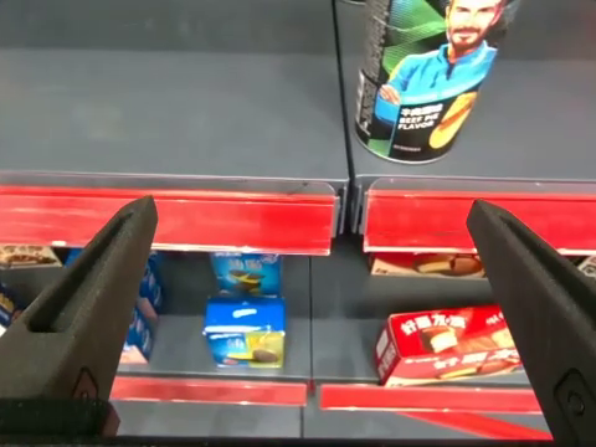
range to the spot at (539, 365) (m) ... 0.09
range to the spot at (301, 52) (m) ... 0.33
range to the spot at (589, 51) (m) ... 0.35
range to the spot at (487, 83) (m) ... 0.32
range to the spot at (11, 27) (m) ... 0.34
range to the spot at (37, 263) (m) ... 0.63
